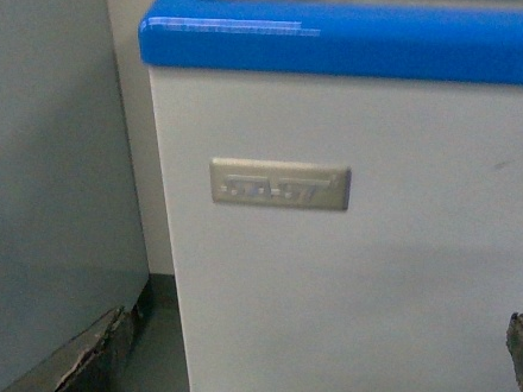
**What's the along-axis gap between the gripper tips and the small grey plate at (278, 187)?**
~5.8 inches

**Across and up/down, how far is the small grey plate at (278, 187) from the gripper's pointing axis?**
Left 0.3 inches and down 1.4 inches

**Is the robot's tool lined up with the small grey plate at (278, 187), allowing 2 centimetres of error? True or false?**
False

